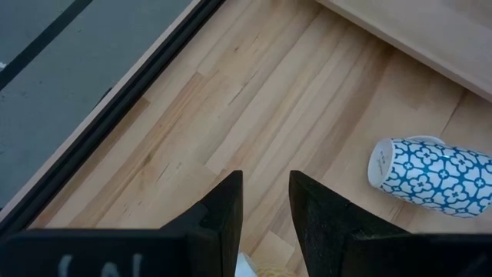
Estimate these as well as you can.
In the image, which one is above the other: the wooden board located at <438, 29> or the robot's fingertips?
the wooden board located at <438, 29>
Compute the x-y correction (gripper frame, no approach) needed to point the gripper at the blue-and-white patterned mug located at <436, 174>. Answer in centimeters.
19.6 right, then 7.1 down
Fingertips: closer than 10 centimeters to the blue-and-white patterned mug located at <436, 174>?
nope
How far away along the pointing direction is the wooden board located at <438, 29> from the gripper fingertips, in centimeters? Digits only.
28.4
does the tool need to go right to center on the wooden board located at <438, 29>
yep
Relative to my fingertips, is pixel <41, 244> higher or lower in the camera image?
lower
